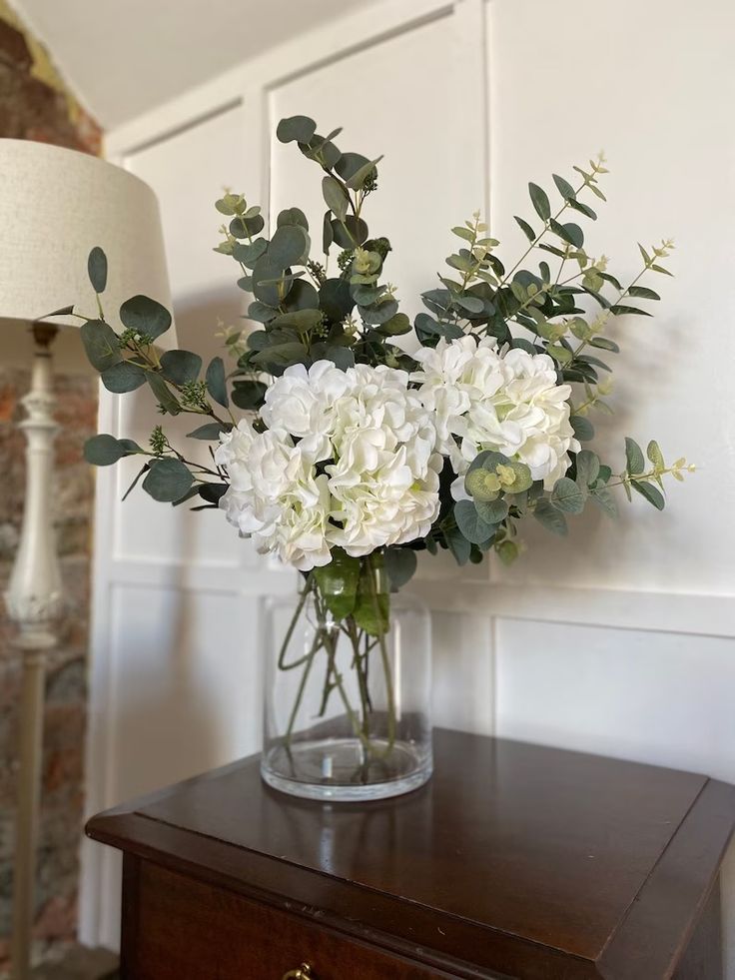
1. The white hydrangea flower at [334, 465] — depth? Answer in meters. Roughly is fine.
Somewhere near 0.87 meters.
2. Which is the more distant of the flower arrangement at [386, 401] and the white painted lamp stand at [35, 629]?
Probably the white painted lamp stand.
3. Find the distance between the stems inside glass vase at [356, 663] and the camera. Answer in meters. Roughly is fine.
The stems inside glass vase at [356, 663] sits about 1.01 meters away.
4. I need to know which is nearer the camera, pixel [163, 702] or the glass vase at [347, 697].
The glass vase at [347, 697] sits closer.
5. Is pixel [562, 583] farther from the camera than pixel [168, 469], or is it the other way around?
Pixel [562, 583] is the more distant one.
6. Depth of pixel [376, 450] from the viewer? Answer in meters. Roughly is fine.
0.84 meters, roughly.
